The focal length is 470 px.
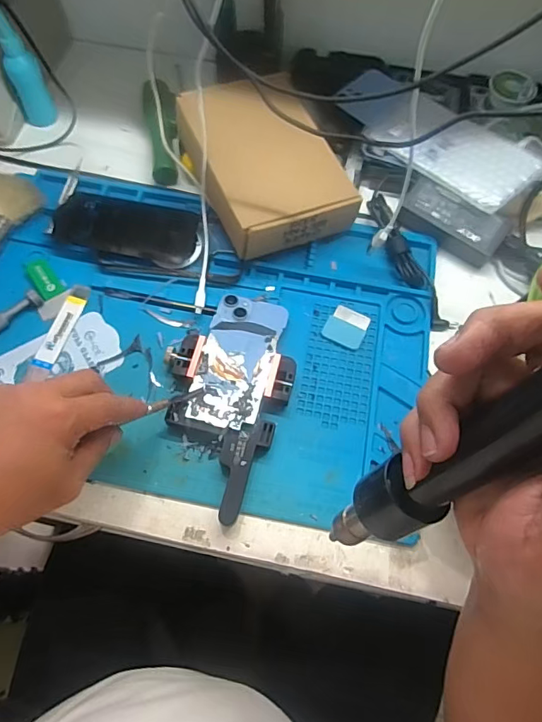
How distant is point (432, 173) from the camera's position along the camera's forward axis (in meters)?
0.51

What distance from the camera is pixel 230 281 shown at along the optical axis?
0.48 metres

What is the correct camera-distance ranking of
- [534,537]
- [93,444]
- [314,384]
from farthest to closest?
1. [314,384]
2. [93,444]
3. [534,537]

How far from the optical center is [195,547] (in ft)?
1.27

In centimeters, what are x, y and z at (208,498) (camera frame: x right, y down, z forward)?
(-5.5, 12.0, 40.0)

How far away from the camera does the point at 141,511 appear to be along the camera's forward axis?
393mm

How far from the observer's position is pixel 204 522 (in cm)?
39.3

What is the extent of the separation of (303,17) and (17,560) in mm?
1176

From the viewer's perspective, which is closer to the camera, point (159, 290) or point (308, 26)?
point (159, 290)

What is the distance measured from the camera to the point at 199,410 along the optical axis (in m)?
0.41

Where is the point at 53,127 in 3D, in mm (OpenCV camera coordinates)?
(-261, -277, 569)

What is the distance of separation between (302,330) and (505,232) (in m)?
0.24

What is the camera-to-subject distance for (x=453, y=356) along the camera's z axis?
192mm

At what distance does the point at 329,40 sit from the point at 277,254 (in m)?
0.30

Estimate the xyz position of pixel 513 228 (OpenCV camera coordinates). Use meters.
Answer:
(0.264, -0.142, 0.531)

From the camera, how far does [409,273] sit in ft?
1.65

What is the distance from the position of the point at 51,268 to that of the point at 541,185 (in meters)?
0.52

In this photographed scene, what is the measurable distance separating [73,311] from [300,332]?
0.23 m

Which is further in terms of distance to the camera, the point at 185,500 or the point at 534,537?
the point at 185,500

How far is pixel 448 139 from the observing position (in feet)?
1.70

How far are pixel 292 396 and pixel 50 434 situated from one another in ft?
0.72

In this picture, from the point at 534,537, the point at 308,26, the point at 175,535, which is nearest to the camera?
the point at 534,537

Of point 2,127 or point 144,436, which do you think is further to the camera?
point 2,127
